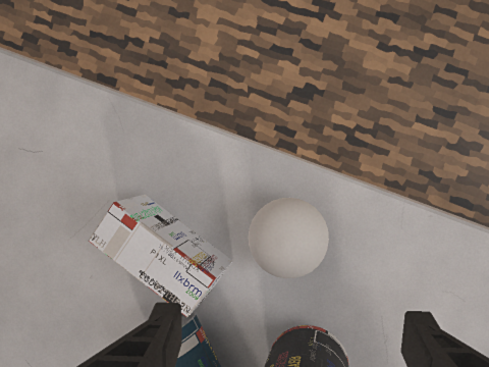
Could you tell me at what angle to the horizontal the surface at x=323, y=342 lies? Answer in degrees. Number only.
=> 90
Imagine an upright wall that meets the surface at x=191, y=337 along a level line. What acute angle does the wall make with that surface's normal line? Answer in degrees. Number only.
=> 65
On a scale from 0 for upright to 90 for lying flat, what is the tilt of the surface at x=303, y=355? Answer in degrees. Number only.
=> 0
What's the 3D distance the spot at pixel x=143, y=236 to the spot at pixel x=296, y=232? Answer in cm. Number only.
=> 9.1
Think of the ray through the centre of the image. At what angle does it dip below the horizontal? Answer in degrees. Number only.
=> 78
